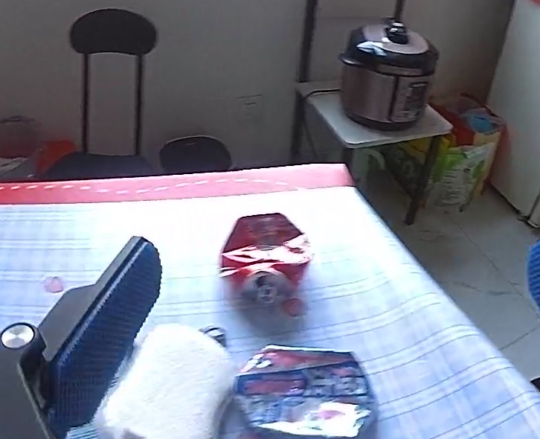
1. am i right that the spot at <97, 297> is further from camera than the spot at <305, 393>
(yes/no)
no
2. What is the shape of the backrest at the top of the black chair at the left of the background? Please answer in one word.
Oval
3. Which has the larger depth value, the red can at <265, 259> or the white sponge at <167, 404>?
red can
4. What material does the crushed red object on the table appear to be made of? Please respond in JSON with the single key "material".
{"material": "metal"}
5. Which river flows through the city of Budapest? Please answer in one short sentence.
The Danube flows through Budapest.
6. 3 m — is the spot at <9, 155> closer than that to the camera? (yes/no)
yes
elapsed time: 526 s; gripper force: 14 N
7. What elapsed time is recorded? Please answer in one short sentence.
The recorded elapsed time is 526 s.
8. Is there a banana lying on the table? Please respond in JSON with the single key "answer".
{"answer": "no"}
